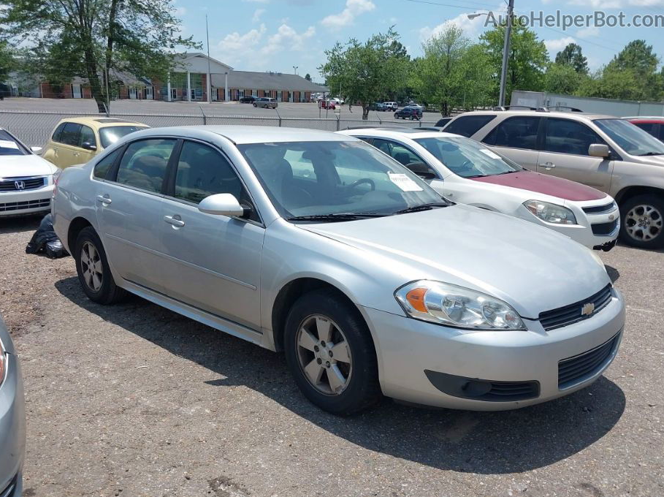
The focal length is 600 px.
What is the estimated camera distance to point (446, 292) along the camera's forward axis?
3070mm

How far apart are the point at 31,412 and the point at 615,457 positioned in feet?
10.8

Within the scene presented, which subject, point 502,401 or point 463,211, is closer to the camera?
point 502,401

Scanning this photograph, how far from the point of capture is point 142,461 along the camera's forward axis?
3048mm

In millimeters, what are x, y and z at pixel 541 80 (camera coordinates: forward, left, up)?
(53373, -18398, 14773)

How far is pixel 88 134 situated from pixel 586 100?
34.4 metres

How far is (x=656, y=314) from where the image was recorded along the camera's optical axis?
18.2 ft

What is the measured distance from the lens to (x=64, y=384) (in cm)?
386

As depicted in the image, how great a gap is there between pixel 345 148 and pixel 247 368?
1.84 meters

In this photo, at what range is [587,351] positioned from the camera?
3.24m

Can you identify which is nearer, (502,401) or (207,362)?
(502,401)

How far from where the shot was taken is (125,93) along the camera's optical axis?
3043 cm

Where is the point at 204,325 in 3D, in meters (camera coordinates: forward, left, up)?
(4.97, 1.06, -0.64)

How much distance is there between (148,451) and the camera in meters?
3.14

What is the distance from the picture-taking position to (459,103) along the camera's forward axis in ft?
126

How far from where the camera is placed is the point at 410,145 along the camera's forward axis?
7295 mm

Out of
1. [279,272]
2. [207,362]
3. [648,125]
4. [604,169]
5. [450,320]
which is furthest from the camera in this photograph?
[648,125]

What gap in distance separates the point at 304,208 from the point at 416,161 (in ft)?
12.1

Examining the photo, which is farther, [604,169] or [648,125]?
[648,125]

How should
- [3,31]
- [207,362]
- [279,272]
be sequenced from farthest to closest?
[3,31] → [207,362] → [279,272]

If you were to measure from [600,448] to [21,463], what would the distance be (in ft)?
9.24

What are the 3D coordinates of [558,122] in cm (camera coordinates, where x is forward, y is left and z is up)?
(910, -339, 189)

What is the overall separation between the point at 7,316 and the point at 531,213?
514 cm
